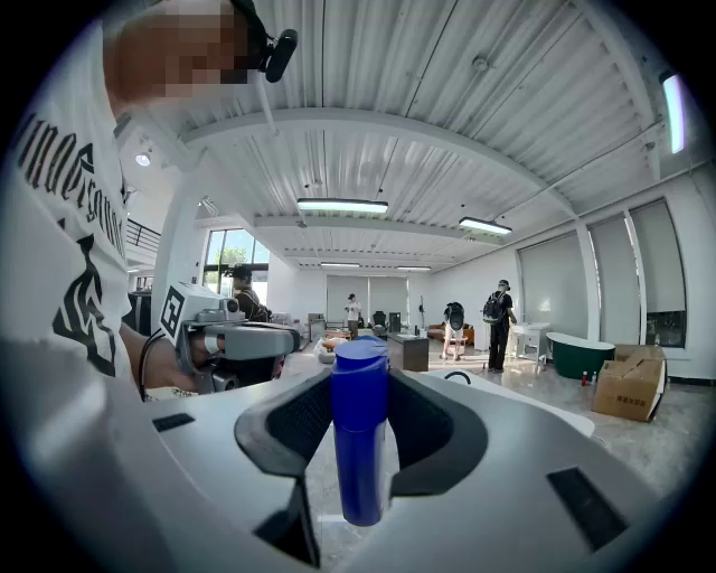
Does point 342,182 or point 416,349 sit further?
point 416,349

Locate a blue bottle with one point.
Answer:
[360, 431]

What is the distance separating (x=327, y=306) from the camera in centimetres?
619.7

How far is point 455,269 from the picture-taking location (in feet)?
18.498

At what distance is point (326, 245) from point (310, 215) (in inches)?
61.02

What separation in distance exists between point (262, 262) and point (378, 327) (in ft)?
17.912

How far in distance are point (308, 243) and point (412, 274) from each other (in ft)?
13.366

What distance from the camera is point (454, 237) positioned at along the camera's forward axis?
10.748 ft

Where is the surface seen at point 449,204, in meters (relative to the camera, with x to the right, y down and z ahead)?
(1.460, -1.384, 2.464)

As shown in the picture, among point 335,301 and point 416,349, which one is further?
point 335,301

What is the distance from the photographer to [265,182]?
1950mm

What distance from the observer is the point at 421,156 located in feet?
5.178

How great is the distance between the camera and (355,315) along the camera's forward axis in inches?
233.60

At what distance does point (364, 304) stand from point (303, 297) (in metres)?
2.293

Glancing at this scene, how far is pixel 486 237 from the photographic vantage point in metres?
3.434

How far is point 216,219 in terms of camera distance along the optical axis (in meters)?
5.810

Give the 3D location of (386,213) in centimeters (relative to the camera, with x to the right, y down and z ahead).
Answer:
(45.1, -133.5, 287.7)

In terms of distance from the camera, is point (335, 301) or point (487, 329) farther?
point (335, 301)
